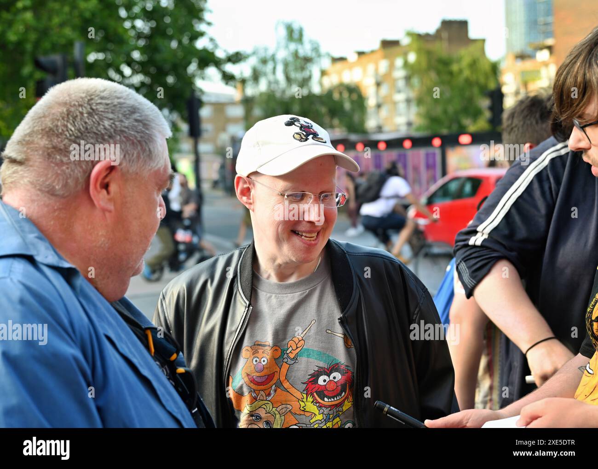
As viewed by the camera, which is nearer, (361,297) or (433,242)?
(361,297)

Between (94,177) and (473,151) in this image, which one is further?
(473,151)

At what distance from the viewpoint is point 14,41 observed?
17453 mm

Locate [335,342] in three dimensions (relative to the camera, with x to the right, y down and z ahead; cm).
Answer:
(12, 34, 207)

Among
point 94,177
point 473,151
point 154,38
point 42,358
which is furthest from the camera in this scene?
point 154,38

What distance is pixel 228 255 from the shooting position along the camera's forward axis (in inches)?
91.9

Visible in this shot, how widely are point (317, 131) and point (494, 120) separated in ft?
42.0

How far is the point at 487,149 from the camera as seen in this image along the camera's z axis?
16.7 m

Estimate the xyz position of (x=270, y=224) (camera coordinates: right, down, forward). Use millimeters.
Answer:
(-95, -34, 2154)

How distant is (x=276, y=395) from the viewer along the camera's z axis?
2.04 meters

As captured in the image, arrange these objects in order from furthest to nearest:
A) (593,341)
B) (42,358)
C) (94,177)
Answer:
(593,341), (94,177), (42,358)

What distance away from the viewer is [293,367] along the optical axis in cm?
205

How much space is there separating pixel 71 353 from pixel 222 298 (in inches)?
40.7

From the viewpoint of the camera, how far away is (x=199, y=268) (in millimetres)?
2312

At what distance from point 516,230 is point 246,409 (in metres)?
1.10

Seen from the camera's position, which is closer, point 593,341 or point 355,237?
point 593,341

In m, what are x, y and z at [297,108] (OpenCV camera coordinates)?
(-0.09, -7.33, 37.75)

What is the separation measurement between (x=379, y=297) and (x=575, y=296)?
0.66 metres

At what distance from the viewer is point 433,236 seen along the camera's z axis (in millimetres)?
12766

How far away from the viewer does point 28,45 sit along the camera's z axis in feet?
56.3

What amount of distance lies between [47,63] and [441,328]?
27.5 feet

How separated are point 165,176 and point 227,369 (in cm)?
81

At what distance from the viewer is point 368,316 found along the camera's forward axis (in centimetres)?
209
